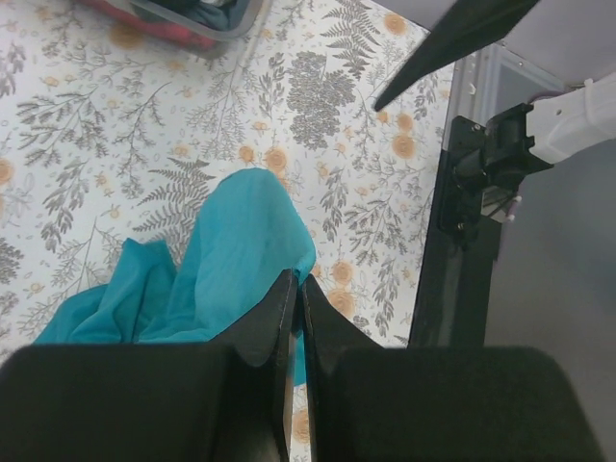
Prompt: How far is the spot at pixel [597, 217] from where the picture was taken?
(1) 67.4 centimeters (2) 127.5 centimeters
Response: 1

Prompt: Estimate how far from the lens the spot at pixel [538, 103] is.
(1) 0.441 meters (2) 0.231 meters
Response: 1

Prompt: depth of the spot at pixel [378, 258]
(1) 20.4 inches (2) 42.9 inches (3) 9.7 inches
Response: 1

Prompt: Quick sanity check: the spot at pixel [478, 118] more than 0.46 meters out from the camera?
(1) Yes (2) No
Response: 1

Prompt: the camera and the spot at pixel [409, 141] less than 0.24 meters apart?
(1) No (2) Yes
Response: 1

